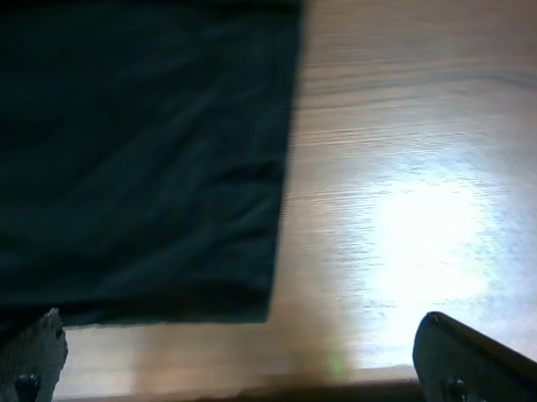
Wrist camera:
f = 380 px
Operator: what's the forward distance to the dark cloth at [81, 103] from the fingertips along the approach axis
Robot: That'd be 20.5 centimeters.
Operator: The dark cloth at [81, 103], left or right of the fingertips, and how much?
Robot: Just about 11.7 centimeters left.
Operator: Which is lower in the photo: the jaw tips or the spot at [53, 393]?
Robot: The spot at [53, 393] is lower in the photo.
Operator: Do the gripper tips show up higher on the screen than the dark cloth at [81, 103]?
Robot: No.
